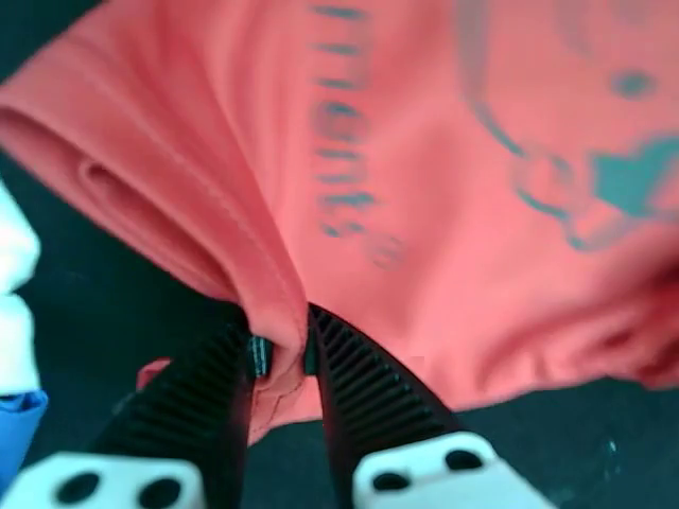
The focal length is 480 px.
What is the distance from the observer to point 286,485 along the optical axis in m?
0.225

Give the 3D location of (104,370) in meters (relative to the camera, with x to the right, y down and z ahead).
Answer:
(-0.083, 0.046, 0.181)

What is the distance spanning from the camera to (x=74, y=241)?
14.9cm

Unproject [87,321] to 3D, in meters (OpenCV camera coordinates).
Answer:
(-0.084, 0.026, 0.169)

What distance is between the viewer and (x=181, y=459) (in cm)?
7.8

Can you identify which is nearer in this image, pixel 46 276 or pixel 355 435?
pixel 355 435

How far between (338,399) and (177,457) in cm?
3.2

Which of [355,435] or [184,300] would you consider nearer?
[355,435]

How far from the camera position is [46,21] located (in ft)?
0.375

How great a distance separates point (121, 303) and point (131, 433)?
92 millimetres

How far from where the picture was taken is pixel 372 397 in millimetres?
95

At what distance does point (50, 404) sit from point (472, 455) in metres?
0.176

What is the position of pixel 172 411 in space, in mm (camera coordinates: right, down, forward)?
(-28, 30, 87)

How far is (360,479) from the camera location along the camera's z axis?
7.4 centimetres

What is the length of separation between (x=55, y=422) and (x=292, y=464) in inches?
3.94

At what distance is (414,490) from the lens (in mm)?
72

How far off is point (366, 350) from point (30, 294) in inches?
4.75

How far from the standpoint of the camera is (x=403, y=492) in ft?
0.236

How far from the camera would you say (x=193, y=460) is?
0.258ft
